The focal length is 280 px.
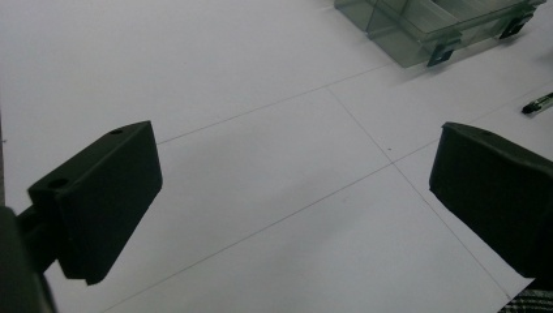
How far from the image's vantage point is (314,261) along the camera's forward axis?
0.171 meters

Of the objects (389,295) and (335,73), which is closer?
(389,295)

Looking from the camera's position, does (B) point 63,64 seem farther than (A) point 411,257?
Yes

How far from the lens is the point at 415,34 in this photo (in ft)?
0.824

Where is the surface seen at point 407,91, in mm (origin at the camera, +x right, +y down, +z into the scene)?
(122, -60, 263)

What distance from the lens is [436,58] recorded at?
0.271 m

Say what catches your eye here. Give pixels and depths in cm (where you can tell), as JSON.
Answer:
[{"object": "vial", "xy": [538, 102], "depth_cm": 26.0}, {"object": "organiser box", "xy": [437, 25]}]

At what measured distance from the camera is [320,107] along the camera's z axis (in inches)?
9.53

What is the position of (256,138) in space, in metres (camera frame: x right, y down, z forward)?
(-0.016, -0.014, 0.217)

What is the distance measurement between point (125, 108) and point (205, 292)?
0.152 meters

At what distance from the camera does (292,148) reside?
0.708 feet

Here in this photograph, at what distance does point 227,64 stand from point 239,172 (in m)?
0.116

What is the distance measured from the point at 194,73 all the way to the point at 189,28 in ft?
0.228

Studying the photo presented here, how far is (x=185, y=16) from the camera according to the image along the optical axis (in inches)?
11.67

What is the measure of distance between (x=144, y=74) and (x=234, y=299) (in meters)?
0.195

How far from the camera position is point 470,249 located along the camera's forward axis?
0.604 ft

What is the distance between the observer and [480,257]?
182 mm

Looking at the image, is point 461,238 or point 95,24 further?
point 95,24
